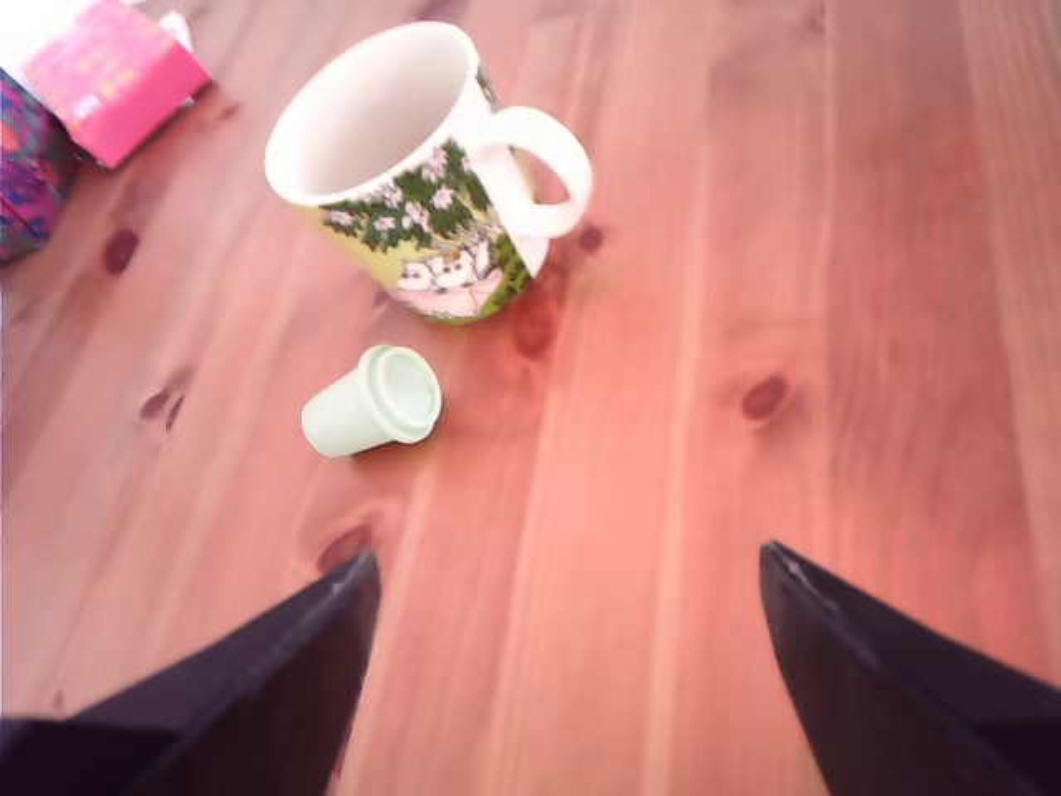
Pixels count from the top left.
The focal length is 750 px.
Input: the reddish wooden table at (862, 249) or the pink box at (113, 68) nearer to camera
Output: The reddish wooden table.
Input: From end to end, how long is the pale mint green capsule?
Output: 50 mm.
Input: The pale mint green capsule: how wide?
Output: 33 mm.
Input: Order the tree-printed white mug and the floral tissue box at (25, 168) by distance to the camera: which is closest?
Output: The tree-printed white mug.
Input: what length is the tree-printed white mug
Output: 107 mm.
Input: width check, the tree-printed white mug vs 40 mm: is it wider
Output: Yes.
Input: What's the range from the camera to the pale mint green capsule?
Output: 256 mm.
